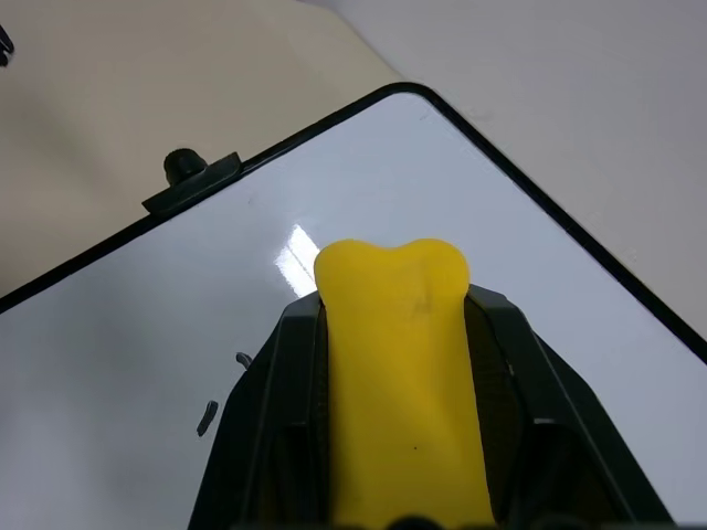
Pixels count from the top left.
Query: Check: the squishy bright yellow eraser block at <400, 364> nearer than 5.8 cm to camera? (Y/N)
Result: N
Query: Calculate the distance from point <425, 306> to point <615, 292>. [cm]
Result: About 6.1 cm
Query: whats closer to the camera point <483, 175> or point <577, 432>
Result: Point <577, 432>
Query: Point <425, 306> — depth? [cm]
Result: About 9.2 cm
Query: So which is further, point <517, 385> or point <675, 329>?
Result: Point <675, 329>
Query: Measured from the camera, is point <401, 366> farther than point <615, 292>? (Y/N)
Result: N
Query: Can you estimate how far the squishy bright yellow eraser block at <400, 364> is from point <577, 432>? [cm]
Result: About 3.4 cm
